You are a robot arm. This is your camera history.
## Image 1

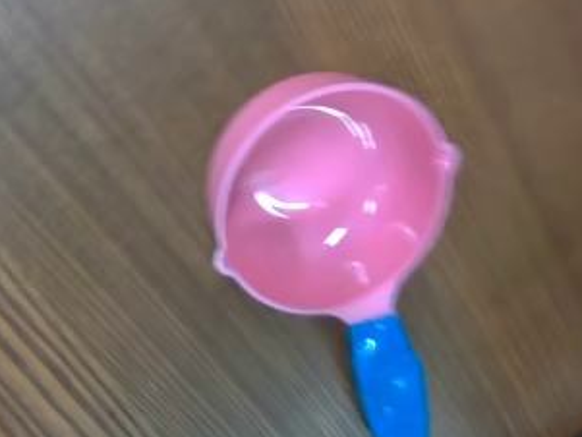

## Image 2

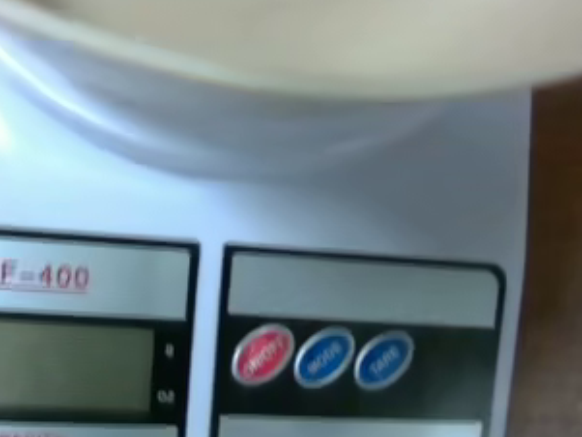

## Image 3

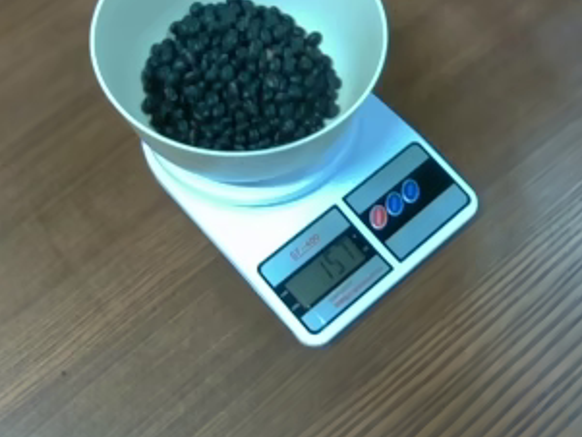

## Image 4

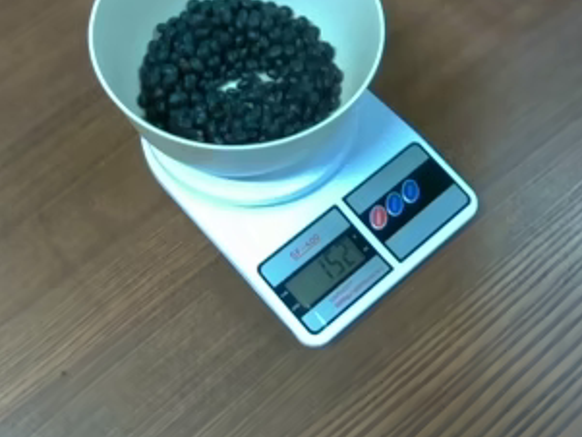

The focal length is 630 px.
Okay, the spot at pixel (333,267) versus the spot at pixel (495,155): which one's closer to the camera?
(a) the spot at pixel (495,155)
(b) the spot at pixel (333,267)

b

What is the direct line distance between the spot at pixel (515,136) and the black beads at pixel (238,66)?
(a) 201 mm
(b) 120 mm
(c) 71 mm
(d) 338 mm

a

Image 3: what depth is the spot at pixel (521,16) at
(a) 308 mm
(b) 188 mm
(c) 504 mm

c

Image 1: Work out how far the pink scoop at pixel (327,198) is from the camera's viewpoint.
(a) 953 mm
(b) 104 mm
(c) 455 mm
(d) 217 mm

d

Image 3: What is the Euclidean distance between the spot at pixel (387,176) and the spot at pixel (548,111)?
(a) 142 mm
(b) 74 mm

a

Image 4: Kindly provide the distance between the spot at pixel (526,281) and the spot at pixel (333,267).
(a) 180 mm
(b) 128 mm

b

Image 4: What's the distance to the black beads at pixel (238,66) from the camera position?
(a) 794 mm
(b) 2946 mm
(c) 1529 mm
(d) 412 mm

d

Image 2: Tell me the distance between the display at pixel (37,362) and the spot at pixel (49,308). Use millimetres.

12 mm

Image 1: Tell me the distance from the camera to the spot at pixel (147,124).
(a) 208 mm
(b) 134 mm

a

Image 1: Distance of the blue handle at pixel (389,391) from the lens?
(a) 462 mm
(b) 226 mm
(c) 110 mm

b

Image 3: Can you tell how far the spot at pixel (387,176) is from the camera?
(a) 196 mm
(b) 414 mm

b

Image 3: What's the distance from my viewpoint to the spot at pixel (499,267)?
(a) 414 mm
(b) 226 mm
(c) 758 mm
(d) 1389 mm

a

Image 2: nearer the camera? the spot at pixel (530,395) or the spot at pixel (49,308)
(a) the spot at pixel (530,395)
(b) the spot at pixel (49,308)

b

